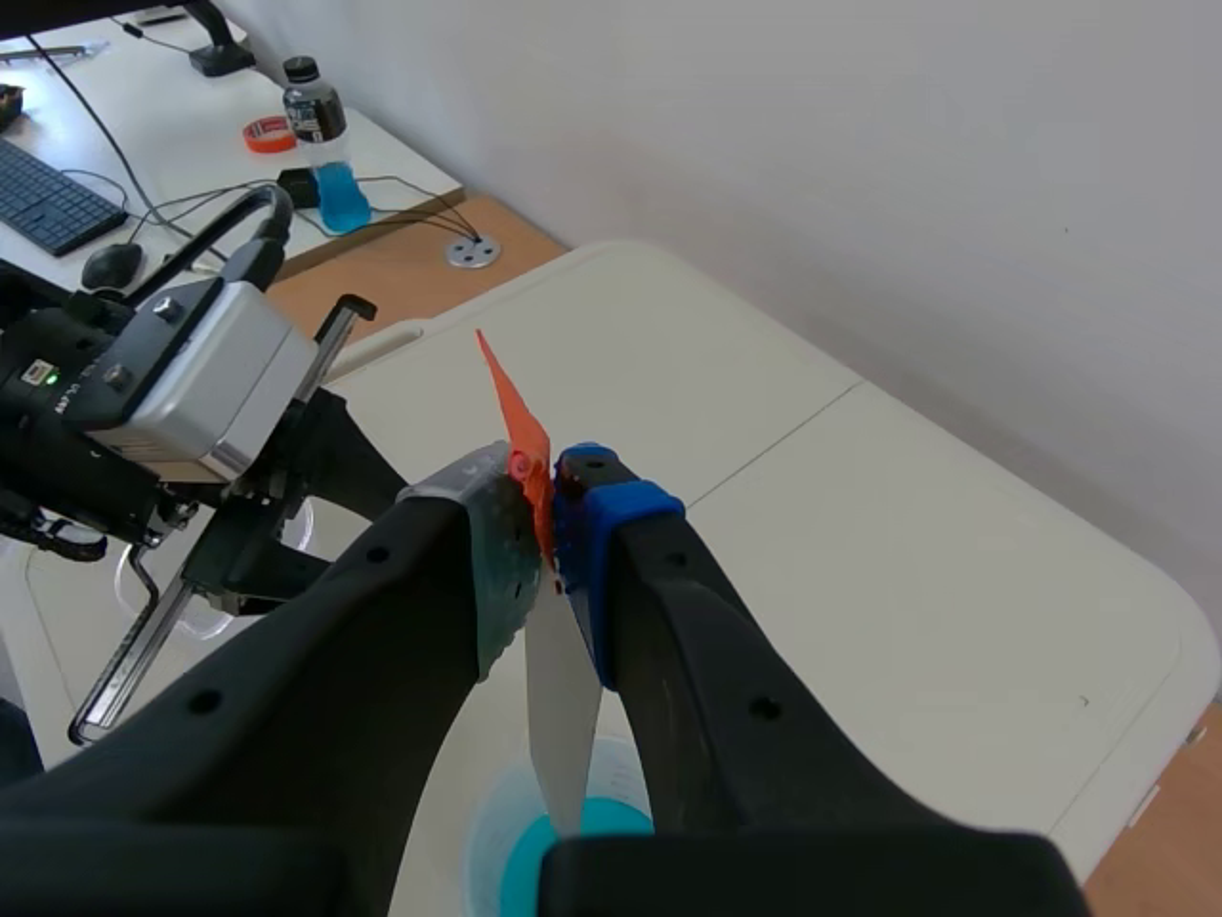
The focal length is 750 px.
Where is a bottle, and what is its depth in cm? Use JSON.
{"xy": [312, 100], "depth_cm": 90.4}
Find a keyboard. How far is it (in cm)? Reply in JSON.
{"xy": [48, 209], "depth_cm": 105.8}
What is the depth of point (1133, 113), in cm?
45.5
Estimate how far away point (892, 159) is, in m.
0.59
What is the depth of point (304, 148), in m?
0.96
